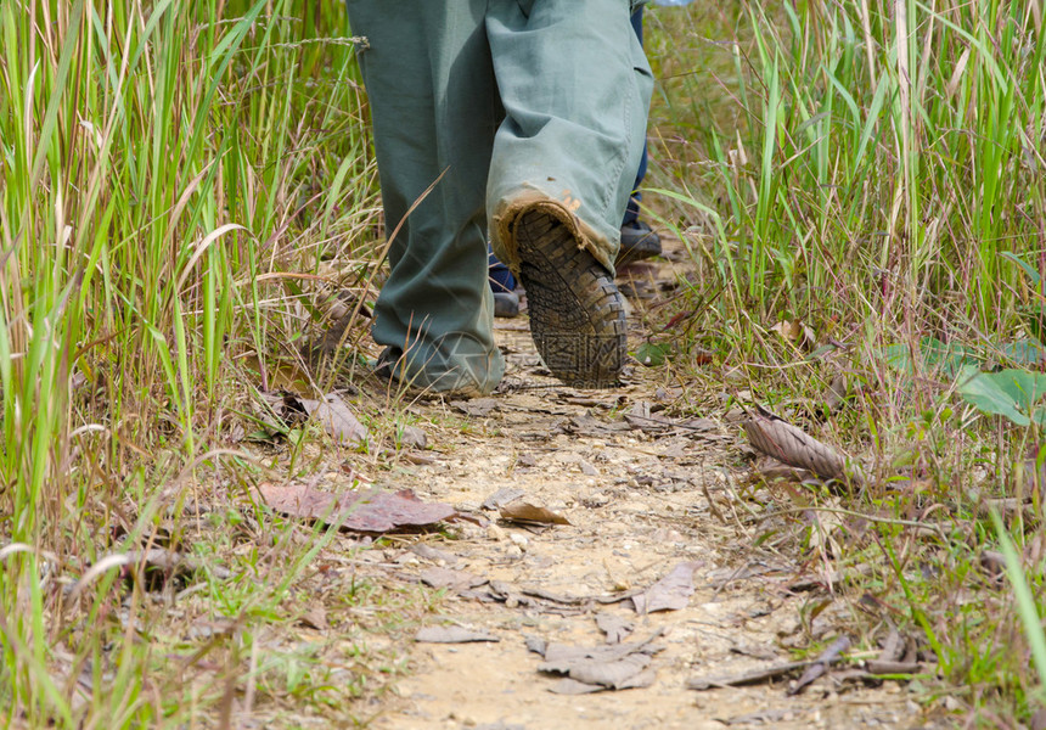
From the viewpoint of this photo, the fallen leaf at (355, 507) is 2.27 m away.
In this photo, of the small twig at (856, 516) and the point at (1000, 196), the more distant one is the point at (1000, 196).
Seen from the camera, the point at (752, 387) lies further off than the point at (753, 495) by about 0.38 m.
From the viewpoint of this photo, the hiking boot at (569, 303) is 2.61 m away.
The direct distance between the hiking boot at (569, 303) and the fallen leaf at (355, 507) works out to 0.52 m.
